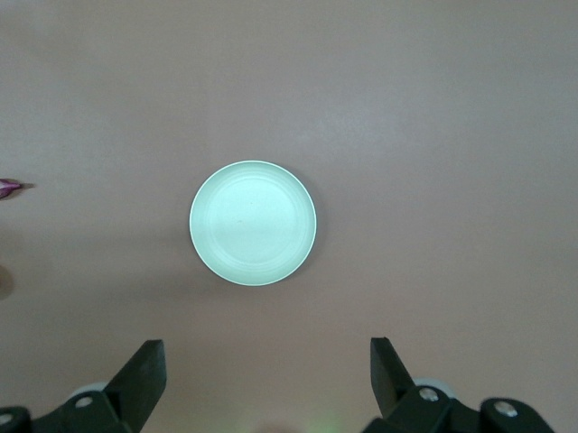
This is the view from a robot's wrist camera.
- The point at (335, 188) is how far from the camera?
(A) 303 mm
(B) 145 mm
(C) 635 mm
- (C) 635 mm
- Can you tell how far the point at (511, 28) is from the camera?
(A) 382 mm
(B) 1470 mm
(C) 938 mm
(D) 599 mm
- (D) 599 mm
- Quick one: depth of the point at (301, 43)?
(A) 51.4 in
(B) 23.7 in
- (B) 23.7 in
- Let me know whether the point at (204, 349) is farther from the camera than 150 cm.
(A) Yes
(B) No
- (B) No
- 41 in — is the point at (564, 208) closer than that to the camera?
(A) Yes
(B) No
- (A) Yes
